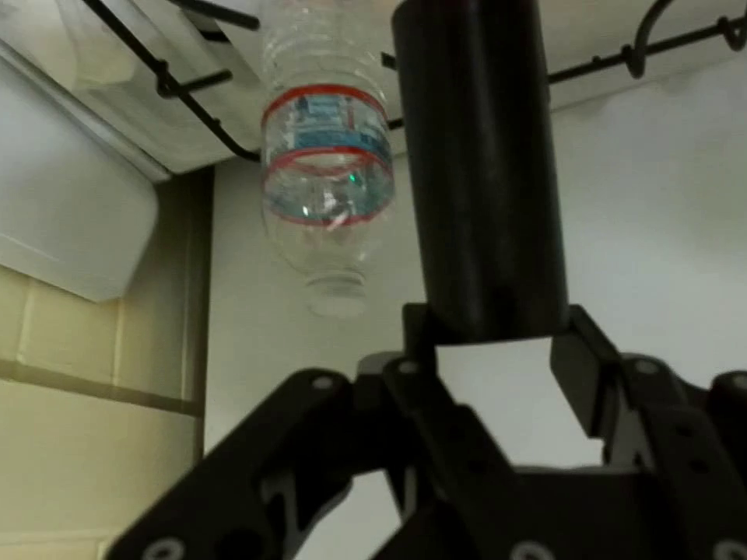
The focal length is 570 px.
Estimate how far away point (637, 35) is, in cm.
32.8
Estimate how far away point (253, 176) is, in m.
0.503
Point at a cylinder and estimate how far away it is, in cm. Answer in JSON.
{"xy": [471, 57], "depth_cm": 14.6}
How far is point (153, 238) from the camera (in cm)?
51.6
